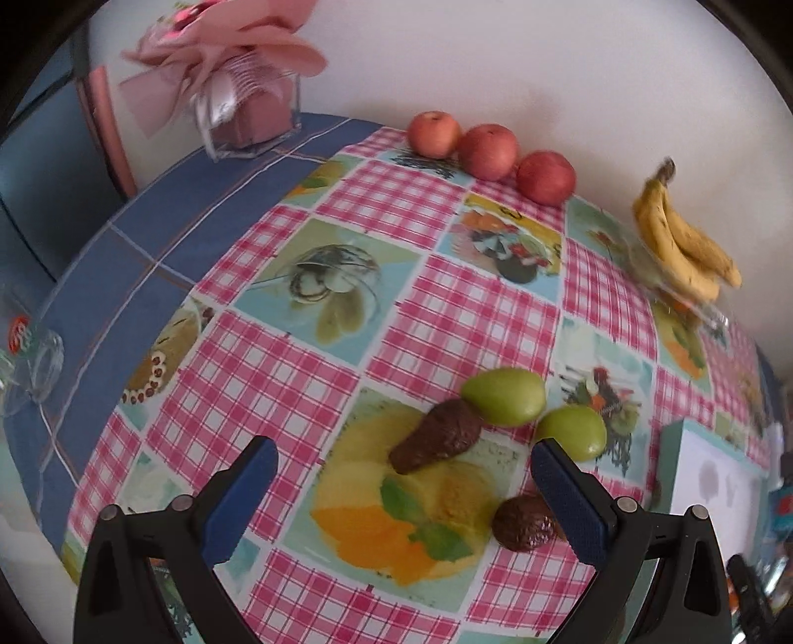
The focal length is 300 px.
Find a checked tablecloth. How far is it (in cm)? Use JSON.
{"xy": [407, 208], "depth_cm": 26.9}
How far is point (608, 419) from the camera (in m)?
0.193
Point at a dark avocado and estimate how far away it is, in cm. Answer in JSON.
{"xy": [436, 436], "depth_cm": 15.4}
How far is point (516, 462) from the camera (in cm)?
17.5
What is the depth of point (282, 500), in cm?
15.1
